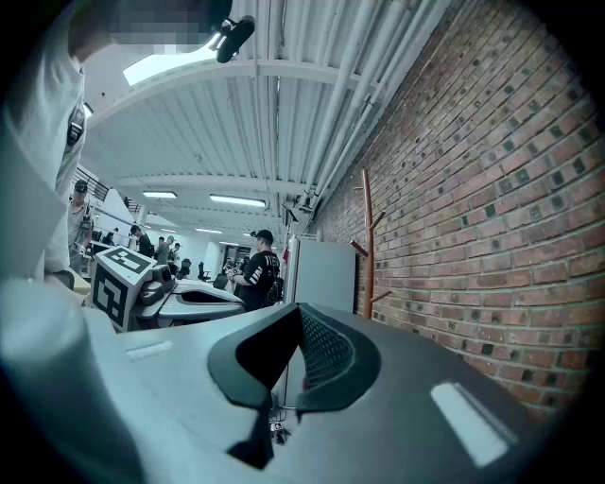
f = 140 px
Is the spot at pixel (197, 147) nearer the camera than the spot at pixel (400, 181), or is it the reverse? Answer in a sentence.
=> Of the spot at pixel (197, 147) and the spot at pixel (400, 181), the lower depth value goes to the spot at pixel (400, 181).
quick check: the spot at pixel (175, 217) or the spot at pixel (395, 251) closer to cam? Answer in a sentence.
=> Looking at the spot at pixel (175, 217) and the spot at pixel (395, 251), the camera sits closer to the spot at pixel (395, 251).
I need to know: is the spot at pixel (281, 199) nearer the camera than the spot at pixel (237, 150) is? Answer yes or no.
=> no
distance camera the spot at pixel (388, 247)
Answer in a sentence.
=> From where the picture was taken, the spot at pixel (388, 247) is about 86 centimeters away.
